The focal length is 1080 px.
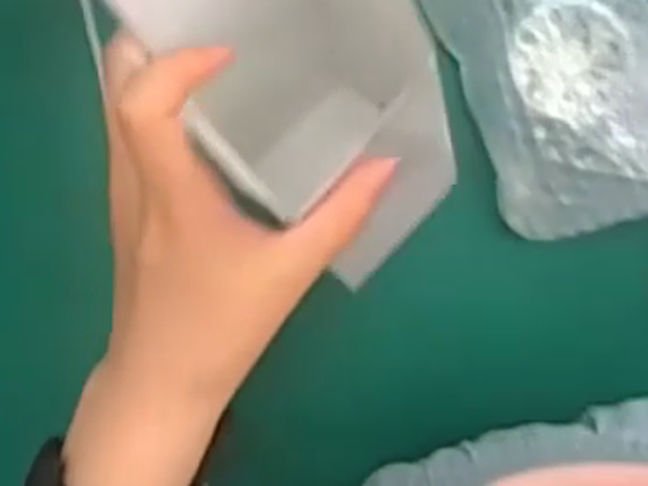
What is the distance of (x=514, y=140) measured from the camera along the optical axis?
1.534 ft

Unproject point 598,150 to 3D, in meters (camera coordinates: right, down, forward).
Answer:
(0.113, -0.039, 0.455)

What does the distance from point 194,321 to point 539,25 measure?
0.209 meters

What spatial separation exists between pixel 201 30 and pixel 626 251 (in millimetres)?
257

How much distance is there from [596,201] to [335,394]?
0.161 m

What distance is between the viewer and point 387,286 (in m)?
0.534

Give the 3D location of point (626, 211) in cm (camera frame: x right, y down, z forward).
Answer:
(12.7, -1.4, 46.9)

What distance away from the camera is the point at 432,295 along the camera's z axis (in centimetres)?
53.3

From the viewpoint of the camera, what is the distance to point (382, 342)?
0.537 metres

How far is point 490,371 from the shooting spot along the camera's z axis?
53.1 cm

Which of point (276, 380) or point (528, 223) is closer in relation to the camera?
point (528, 223)

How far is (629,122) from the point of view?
17.97 inches

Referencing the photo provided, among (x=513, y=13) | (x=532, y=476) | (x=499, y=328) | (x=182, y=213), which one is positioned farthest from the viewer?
(x=499, y=328)

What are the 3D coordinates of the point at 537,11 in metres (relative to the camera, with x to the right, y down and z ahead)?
(0.090, -0.098, 0.456)

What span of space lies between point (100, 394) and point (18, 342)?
0.302 metres

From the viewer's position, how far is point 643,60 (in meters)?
0.460

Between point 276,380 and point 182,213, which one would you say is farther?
point 276,380

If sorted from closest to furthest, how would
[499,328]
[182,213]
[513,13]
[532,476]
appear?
[182,213] → [532,476] → [513,13] → [499,328]

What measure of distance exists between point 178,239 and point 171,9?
0.072 m

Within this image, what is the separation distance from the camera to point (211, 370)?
0.353 metres

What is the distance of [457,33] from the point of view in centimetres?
49.6

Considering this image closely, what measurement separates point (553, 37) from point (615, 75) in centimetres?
3.0
